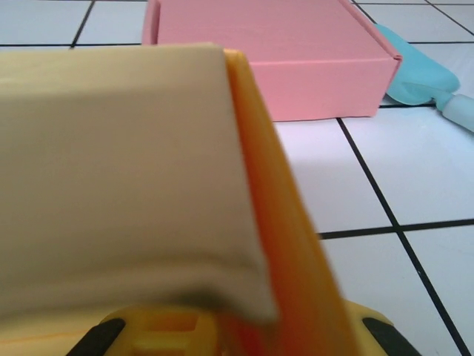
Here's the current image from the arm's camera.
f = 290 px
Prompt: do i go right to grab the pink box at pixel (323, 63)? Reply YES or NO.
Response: YES

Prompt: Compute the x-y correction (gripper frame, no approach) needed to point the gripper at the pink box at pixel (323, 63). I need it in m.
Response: 0.048 right, then 0.058 up

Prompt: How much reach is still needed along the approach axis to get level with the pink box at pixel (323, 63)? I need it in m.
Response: 0.114

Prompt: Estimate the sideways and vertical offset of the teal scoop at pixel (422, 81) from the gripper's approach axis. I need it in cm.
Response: 13.9 right, then 4.2 up

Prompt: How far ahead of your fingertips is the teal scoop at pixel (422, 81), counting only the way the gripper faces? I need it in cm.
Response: 16.5

